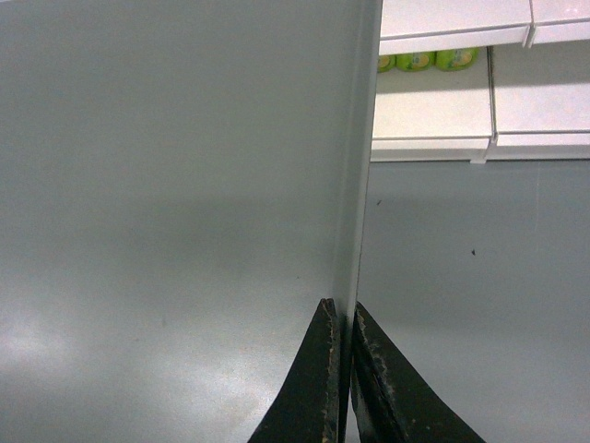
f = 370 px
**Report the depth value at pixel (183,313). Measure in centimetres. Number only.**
12

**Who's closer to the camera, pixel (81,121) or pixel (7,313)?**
pixel (7,313)

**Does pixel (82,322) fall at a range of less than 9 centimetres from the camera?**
no

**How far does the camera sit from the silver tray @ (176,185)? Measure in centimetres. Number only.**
13

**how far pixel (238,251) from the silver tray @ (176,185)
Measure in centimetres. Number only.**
3

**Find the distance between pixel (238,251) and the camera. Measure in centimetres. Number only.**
12

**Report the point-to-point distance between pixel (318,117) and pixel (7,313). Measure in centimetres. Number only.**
13

